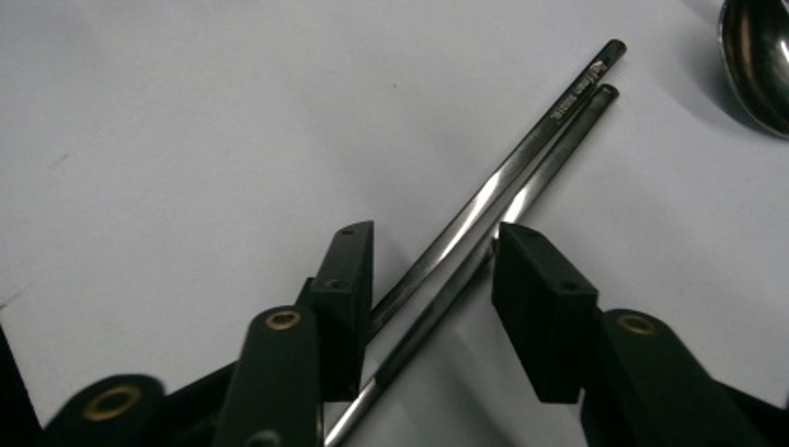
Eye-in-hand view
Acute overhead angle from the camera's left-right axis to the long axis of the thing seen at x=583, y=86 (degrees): 49
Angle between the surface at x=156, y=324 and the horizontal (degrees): 0
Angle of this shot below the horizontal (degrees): 69
